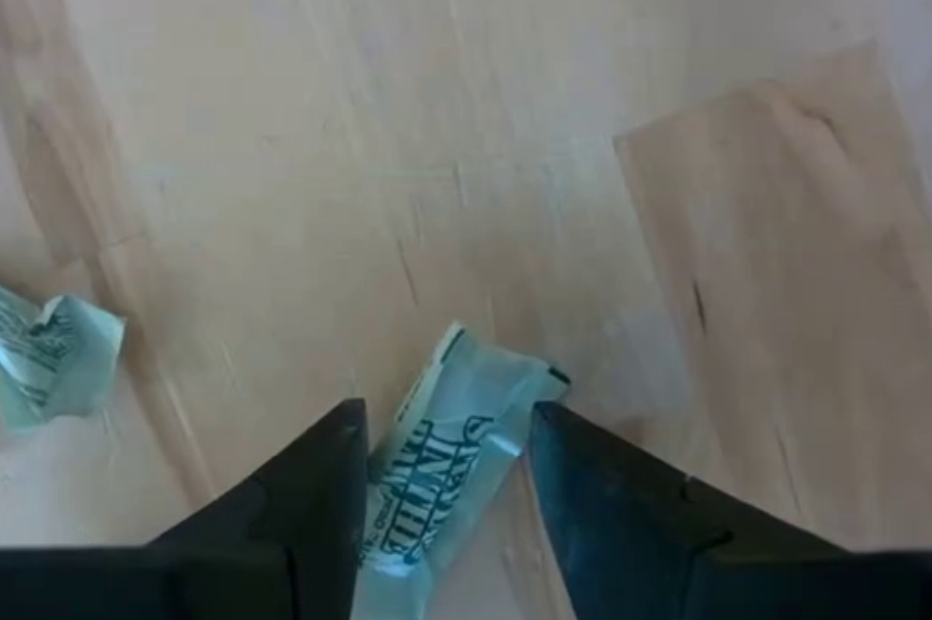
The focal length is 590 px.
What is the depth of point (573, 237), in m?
0.104
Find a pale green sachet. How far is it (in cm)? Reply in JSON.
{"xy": [449, 451], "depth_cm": 10.5}
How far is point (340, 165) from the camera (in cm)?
10.9
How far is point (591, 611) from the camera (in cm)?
8.1
